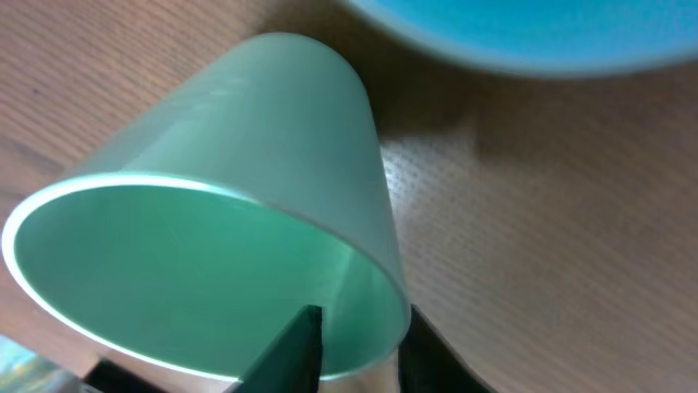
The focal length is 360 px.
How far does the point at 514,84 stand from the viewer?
11.7 cm

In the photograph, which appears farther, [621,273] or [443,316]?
[443,316]

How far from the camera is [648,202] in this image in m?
0.12

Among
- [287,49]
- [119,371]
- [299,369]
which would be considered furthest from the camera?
[119,371]

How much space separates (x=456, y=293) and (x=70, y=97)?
20.4 cm

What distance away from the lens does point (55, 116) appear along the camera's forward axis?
174 mm

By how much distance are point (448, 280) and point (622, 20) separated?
0.376 feet

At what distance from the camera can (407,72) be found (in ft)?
0.41

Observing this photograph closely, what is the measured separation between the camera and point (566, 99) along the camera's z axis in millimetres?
116

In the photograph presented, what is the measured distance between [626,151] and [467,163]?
0.170 feet

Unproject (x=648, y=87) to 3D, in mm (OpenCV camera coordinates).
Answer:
(92, -34, 108)

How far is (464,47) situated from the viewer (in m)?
0.12

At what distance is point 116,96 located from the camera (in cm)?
15.8

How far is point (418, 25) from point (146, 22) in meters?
0.10

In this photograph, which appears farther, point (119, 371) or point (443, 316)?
point (119, 371)

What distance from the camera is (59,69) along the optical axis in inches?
6.24

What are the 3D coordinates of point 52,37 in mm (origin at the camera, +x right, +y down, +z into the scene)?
(-129, -69, 151)
